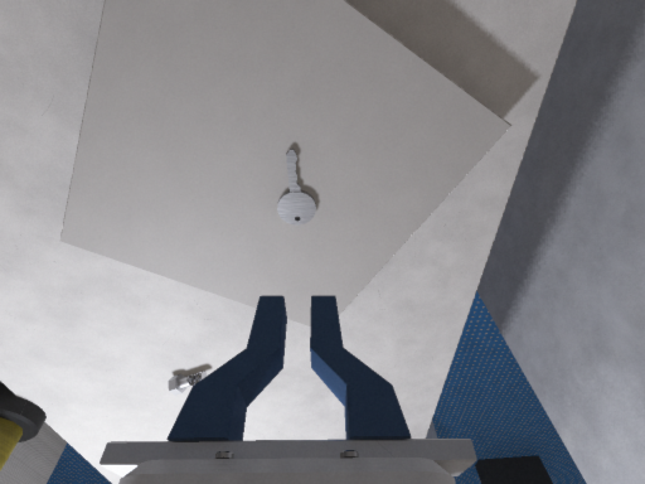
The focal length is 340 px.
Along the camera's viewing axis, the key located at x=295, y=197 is 23.5 centimetres out.
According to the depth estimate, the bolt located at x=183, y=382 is 38.5 centimetres from the camera.
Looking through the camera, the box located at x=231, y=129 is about 20.8 centimetres away.
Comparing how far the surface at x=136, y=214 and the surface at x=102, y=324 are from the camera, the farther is the surface at x=102, y=324.
